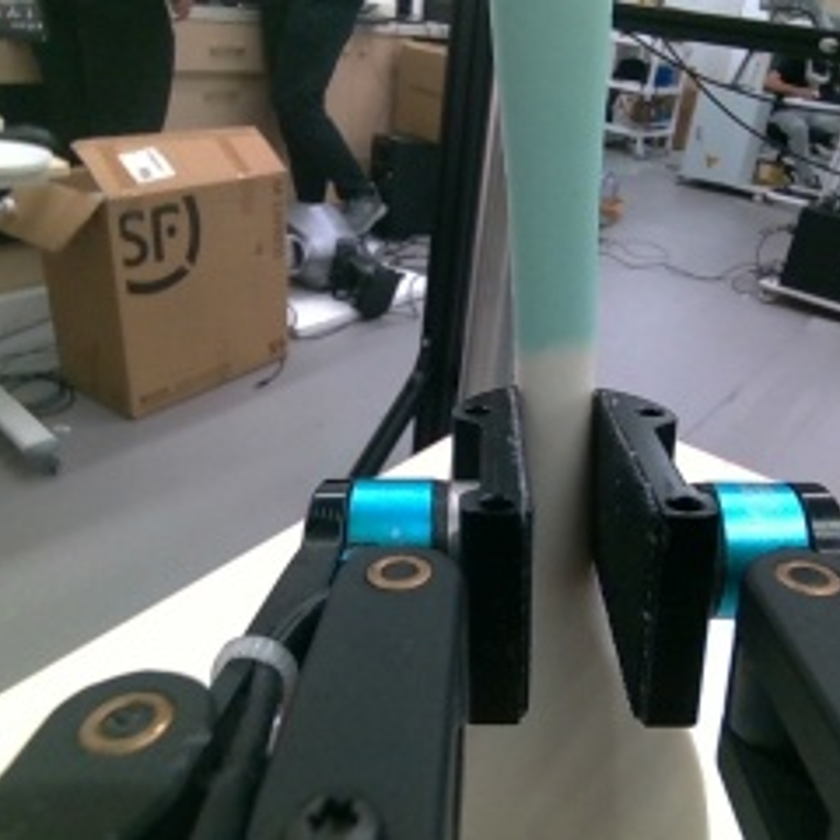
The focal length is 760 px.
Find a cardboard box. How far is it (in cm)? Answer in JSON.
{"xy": [155, 229], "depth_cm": 168.3}
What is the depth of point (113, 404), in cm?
184.7
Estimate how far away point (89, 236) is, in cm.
163.4
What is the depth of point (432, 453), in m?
0.676
